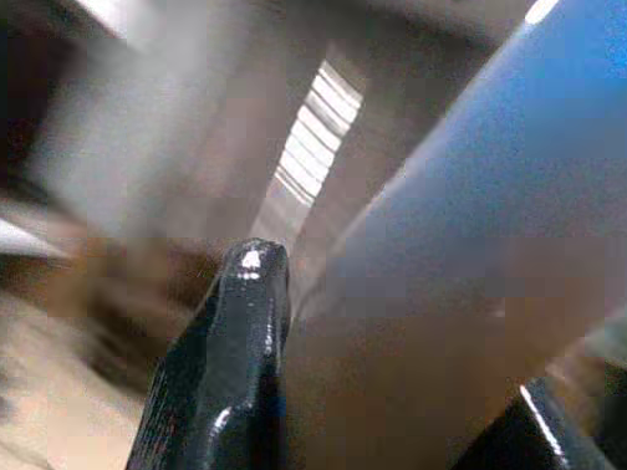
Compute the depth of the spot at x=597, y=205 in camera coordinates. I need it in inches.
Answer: 2.5 in.
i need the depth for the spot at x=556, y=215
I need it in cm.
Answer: Looks like 6.5 cm.
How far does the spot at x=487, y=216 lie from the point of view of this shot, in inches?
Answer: That's 2.6 in.
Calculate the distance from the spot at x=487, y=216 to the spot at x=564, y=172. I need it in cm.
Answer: About 1.1 cm, straight-line.
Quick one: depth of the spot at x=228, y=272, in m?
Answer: Approximately 0.080 m.
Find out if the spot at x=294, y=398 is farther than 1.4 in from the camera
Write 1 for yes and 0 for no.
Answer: 1
